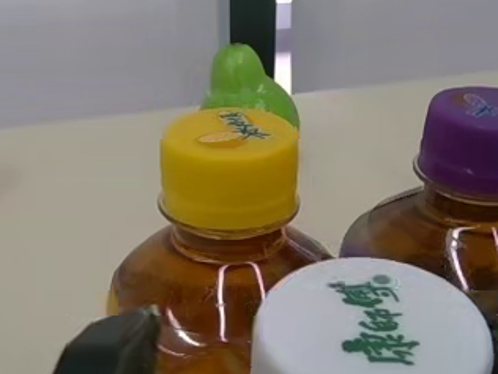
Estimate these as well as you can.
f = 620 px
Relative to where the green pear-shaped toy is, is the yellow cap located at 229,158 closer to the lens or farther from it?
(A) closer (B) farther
(A)
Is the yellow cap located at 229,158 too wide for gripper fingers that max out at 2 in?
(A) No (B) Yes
(A)
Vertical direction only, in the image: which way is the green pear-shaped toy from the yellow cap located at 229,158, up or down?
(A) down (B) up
(B)
